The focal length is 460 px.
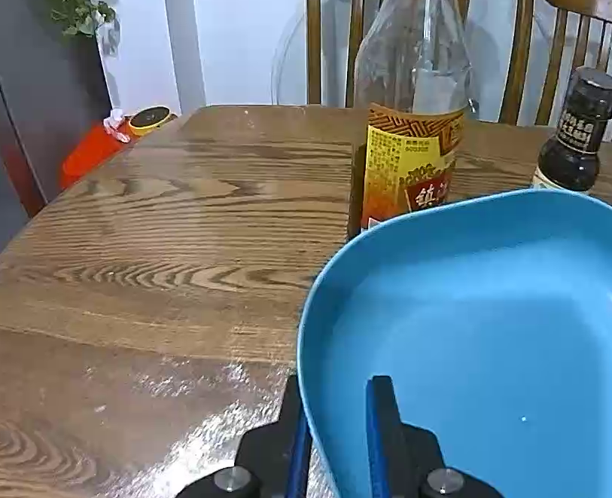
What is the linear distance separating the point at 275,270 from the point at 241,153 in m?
0.163

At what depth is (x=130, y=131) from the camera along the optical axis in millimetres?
1121

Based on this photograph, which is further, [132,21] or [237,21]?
[237,21]

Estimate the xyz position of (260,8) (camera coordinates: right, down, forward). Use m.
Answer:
(-0.138, -0.676, 1.176)

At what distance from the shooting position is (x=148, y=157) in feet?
1.480

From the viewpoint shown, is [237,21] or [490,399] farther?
[237,21]

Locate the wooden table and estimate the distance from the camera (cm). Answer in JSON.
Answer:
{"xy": [119, 264], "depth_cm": 34.5}

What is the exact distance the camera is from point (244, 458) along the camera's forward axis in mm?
85

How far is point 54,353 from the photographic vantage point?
28.6 centimetres

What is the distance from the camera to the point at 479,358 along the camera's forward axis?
0.418 feet

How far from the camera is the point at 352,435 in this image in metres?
0.114

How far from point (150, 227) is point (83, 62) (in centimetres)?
103.7

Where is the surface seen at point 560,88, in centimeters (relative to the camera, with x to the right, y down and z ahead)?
(65.7, -43.4, 103.2)

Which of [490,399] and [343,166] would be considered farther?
[343,166]

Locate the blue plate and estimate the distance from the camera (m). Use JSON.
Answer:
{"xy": [503, 325], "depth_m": 0.132}

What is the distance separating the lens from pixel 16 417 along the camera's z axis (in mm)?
249

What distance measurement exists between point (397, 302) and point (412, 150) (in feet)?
0.410

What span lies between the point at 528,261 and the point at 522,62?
3.373 ft

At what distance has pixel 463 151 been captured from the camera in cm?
44.6
